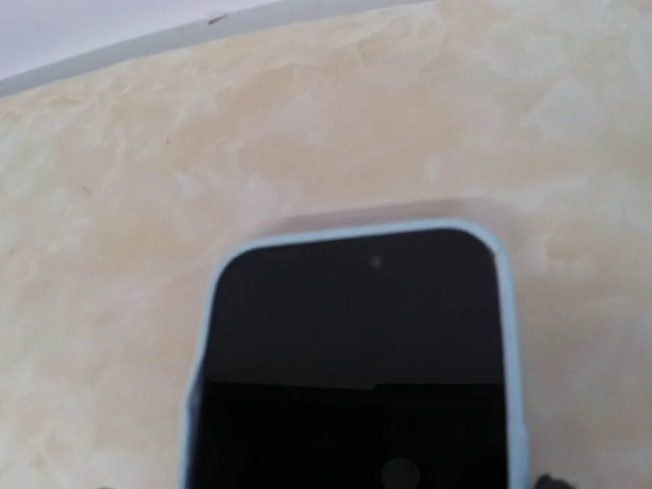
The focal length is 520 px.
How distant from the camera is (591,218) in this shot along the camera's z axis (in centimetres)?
12.2

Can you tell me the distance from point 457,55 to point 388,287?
8.8 cm

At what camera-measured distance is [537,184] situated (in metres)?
0.131

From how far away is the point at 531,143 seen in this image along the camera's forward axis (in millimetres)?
137

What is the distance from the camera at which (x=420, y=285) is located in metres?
0.114

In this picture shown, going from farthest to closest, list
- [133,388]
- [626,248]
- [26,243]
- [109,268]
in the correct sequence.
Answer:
1. [26,243]
2. [109,268]
3. [133,388]
4. [626,248]

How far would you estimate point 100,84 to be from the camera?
218 millimetres

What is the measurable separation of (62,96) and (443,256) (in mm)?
199

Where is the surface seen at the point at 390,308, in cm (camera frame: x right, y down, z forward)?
(1.5, 1.4, 11.4)

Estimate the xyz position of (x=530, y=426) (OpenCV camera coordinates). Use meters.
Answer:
(0.046, 0.040, 0.105)

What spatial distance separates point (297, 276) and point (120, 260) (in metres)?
0.072

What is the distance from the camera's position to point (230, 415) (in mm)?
119

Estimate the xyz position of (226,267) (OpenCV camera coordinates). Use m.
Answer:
(-0.025, 0.006, 0.134)

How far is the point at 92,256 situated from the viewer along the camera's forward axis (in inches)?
6.67

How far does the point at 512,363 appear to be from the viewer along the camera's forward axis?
103 mm

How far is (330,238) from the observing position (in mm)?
128

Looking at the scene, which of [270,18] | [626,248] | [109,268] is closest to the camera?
[626,248]

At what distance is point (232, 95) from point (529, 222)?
11.4 centimetres

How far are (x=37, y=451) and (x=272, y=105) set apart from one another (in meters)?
0.136

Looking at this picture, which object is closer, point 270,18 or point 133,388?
point 133,388

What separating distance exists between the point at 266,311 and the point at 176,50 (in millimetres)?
141

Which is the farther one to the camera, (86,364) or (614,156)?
(86,364)

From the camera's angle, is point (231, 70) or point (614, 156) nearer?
point (614, 156)
